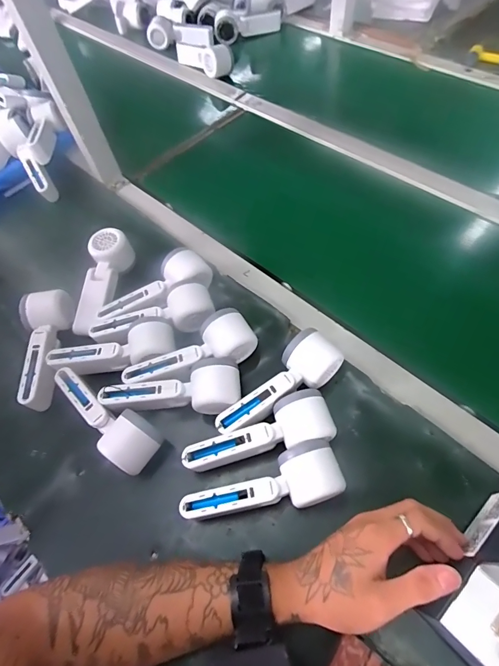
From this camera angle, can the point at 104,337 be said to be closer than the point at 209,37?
Yes

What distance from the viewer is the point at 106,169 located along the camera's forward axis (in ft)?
2.289

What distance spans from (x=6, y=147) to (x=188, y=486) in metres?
0.700

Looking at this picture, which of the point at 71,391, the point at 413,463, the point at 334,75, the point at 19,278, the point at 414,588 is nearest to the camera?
the point at 414,588

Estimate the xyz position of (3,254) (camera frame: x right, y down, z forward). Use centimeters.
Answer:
(-43.2, -13.8, 67.2)

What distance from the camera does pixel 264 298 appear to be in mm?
554

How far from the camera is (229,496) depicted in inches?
15.53

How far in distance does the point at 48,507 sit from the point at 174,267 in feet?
1.105

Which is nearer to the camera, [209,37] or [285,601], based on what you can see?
[285,601]

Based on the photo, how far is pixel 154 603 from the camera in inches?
13.06

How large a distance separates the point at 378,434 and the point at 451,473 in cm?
8.1

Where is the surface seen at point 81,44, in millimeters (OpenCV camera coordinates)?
(-552, -943, 1253)

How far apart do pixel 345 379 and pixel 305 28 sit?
96.9 cm

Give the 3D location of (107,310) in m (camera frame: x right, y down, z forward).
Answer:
(-0.199, -0.032, 0.535)

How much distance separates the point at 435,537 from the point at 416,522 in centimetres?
2.1

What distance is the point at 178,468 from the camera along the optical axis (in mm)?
450

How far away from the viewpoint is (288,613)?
325mm

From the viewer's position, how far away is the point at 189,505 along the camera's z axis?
1.297ft

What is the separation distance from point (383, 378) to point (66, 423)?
413mm

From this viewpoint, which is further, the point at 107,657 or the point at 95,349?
the point at 95,349

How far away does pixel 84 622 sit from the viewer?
1.046 ft

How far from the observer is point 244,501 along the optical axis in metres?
0.388

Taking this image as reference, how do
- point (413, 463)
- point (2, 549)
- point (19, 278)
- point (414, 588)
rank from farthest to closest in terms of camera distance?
point (2, 549) → point (19, 278) → point (413, 463) → point (414, 588)
